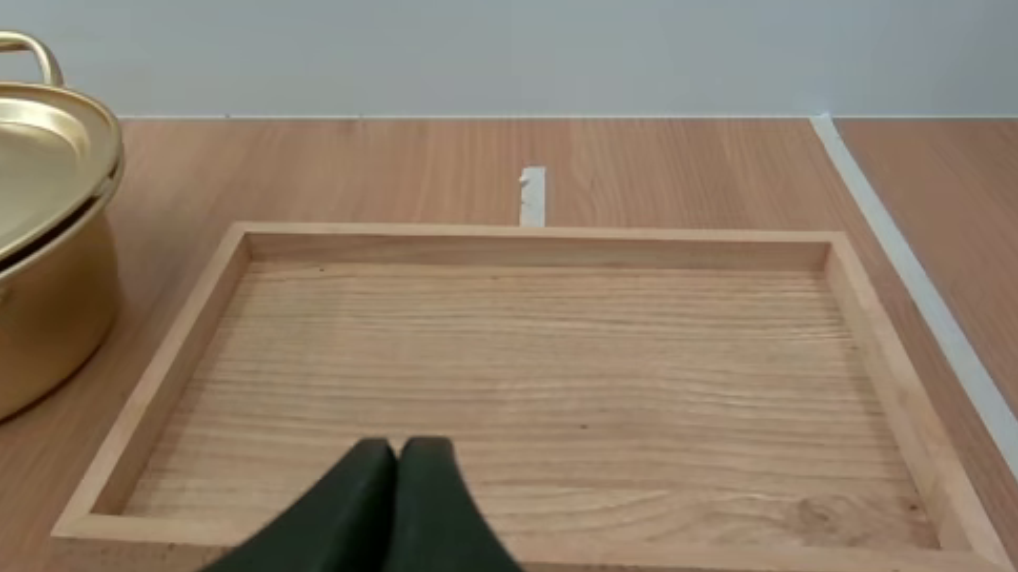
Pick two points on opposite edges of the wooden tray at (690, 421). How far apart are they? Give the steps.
Real size ≈ 26.0 cm
Edges: (130, 401), (945, 434)
Size in the image = √((945 - 130)² + (434 - 401)²) = 816 px
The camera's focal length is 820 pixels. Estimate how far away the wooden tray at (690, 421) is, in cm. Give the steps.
Depth = focal length · real size / size in the image = 820 · 26.0 / 816 = 26.1 cm
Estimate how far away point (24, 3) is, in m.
0.46
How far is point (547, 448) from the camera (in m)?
0.27
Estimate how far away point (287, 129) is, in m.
0.48
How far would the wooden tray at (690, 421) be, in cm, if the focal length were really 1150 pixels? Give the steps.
Depth = focal length · real size / size in the image = 1150 · 26.0 / 816 = 36.6 cm
